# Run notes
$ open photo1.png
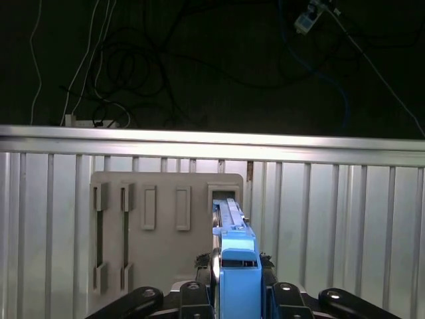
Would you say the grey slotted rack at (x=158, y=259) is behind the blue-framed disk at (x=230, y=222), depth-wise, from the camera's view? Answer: yep
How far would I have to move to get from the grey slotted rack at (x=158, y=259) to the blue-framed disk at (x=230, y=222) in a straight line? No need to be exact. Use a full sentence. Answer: Between the grey slotted rack at (x=158, y=259) and the blue-framed disk at (x=230, y=222), the distance is 22 centimetres.
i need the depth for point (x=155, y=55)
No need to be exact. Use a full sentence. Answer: The range from the camera to point (x=155, y=55) is 120 centimetres.
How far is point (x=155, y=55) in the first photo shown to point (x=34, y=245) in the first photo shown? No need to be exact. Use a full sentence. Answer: The actual distance between point (x=155, y=55) in the first photo shown and point (x=34, y=245) in the first photo shown is close to 103 centimetres.
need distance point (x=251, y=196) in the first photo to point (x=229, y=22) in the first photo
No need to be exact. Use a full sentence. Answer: Point (x=229, y=22) in the first photo lies at a distance from point (x=251, y=196) in the first photo of about 106 centimetres.
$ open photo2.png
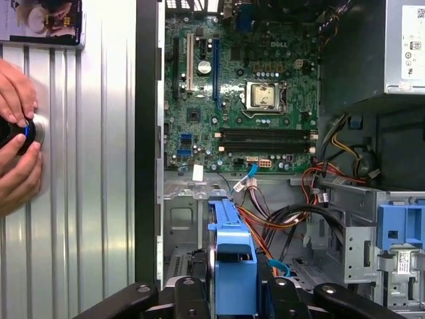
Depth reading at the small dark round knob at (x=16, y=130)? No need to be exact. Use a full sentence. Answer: Along the camera's viewing axis, the small dark round knob at (x=16, y=130) is 38 centimetres out.
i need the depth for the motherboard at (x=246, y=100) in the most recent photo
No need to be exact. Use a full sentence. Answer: The photo places the motherboard at (x=246, y=100) in the most recent photo at a depth of 41 centimetres.
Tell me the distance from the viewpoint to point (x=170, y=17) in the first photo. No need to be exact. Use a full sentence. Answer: The estimated depth of point (x=170, y=17) in the first photo from the camera is 119 centimetres.
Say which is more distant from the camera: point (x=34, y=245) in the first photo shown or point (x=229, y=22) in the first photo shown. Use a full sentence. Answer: Comparing point (x=34, y=245) in the first photo shown with point (x=229, y=22) in the first photo shown, the object at greater depth is point (x=229, y=22) in the first photo shown.
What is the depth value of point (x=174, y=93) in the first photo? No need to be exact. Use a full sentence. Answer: The camera sees point (x=174, y=93) in the first photo at a depth of 120 centimetres.
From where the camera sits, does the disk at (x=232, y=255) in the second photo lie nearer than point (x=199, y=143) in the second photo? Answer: yep
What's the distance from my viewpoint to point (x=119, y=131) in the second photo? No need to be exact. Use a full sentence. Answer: The depth of point (x=119, y=131) in the second photo is 42 centimetres.
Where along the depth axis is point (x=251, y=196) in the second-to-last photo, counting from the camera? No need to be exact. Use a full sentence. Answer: The camera sees point (x=251, y=196) in the second-to-last photo at a depth of 37 centimetres.
